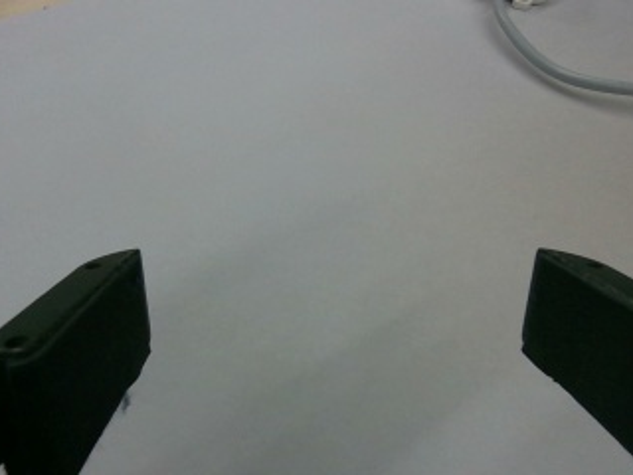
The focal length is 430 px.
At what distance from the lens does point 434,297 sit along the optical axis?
189mm

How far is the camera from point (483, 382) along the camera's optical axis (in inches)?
6.60

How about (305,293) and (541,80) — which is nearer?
(305,293)

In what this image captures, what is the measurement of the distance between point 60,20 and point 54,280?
0.782 feet

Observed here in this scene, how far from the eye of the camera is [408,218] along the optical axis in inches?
8.40

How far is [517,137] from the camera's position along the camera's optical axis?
0.814ft

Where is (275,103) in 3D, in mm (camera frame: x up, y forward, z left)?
(83, 265, 25)

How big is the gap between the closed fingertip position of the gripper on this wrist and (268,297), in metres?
0.081

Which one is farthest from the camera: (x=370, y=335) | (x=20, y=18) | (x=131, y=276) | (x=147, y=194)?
(x=20, y=18)

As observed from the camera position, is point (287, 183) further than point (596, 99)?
No

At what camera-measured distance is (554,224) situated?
0.212 meters

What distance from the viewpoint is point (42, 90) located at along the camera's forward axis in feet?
0.889

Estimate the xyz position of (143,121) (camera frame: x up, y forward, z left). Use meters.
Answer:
(0.069, 0.254, 0.104)

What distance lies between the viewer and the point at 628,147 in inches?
9.58

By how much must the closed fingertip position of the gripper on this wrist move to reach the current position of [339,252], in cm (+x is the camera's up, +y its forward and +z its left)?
(0.1, 8.8, -0.5)

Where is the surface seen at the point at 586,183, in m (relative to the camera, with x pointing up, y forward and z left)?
(0.028, 0.228, -0.141)

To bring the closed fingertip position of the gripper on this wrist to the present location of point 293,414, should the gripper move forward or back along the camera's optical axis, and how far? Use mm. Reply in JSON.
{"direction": "forward", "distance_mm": 46}

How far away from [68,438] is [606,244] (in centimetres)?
22.6

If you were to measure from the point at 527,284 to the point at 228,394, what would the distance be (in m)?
0.137

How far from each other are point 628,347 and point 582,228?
15.9cm

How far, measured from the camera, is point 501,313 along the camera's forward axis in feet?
0.605

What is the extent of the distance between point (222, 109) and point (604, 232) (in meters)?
0.216

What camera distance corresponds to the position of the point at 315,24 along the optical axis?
1.048ft

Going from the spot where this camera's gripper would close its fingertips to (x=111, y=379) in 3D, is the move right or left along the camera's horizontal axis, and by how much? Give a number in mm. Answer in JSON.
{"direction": "left", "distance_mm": 43}

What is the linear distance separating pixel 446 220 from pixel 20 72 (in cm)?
29.1

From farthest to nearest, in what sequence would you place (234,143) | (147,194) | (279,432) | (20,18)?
(20,18) > (234,143) > (147,194) > (279,432)

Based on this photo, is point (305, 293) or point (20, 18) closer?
point (305, 293)
